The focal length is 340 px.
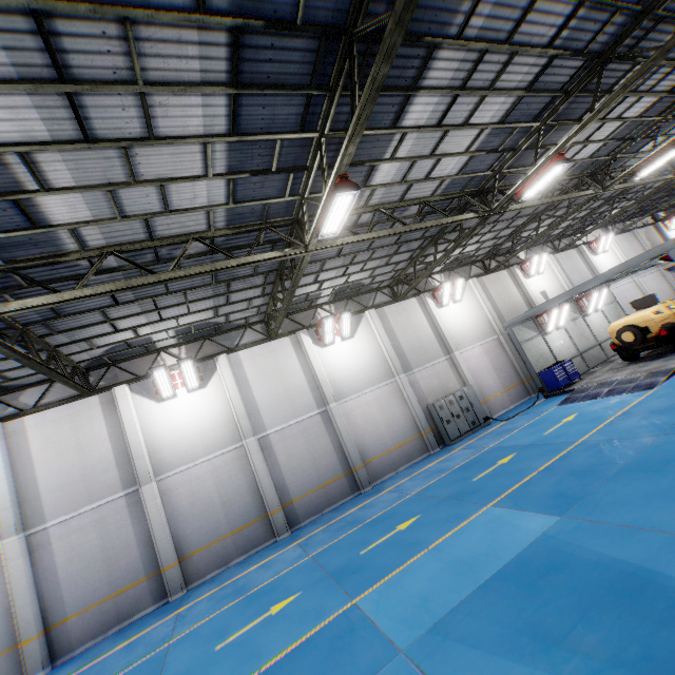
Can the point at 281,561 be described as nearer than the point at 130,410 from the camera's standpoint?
Yes

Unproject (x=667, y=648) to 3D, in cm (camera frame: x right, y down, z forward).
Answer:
(346, 326, 354)

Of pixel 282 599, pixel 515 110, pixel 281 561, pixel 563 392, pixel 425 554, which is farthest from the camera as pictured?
pixel 563 392

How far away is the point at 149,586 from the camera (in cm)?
1184

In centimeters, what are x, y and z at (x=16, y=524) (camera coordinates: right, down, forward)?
(-1064, 620, 1118)

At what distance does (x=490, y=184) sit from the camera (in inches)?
509

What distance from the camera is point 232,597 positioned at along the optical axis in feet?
32.1

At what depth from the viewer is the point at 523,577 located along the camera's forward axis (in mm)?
5488

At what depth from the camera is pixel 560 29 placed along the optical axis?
24.0 feet

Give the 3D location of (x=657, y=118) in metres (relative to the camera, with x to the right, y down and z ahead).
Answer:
(12.66, -8.66, 13.35)

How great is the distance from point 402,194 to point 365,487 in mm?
12086

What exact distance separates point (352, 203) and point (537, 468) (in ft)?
28.7

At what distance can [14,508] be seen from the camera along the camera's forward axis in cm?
1130

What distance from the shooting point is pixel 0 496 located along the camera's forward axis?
11297 mm

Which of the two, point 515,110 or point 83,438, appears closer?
point 515,110

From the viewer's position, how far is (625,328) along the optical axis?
51.3 ft

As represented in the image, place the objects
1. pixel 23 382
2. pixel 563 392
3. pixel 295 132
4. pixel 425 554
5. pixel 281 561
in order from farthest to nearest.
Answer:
pixel 563 392 → pixel 23 382 → pixel 281 561 → pixel 425 554 → pixel 295 132

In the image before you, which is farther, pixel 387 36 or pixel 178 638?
pixel 178 638

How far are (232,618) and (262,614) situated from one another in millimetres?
1063

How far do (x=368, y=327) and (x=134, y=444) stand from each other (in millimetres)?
11774

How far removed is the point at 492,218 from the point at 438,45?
11.4 m

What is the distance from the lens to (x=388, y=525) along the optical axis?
33.0ft

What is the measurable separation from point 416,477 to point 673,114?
59.6 ft
